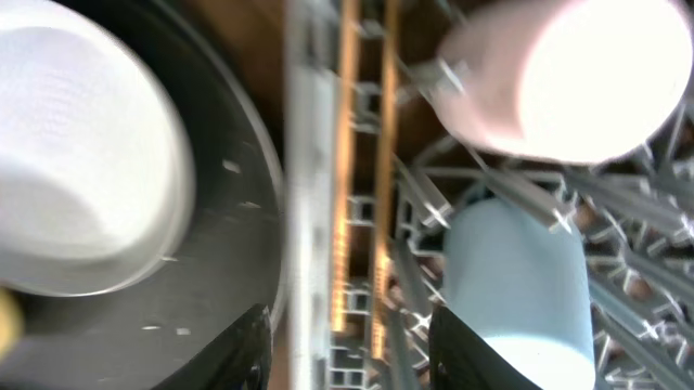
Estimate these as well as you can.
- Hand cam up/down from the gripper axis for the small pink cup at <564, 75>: up
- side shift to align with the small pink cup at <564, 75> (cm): right 7.0
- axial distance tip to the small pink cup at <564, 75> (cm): 4.6
